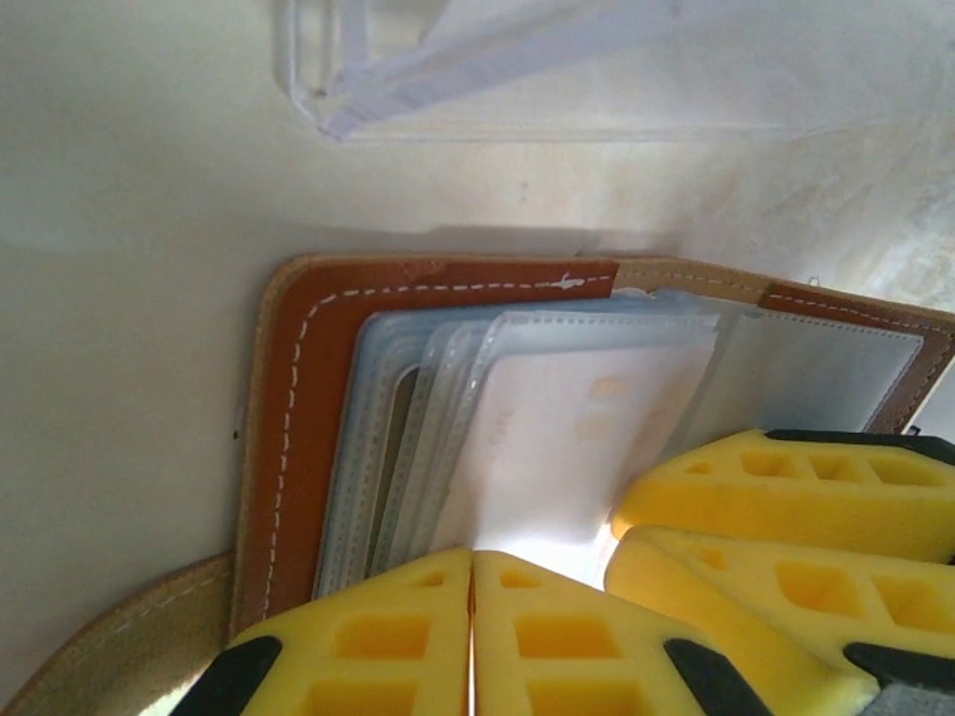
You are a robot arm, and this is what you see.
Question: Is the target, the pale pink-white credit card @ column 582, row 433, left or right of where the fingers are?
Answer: right

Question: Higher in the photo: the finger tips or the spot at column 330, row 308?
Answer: the spot at column 330, row 308

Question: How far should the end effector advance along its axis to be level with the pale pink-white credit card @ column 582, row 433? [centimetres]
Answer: 1.3

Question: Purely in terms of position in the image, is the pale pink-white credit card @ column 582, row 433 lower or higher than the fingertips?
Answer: higher

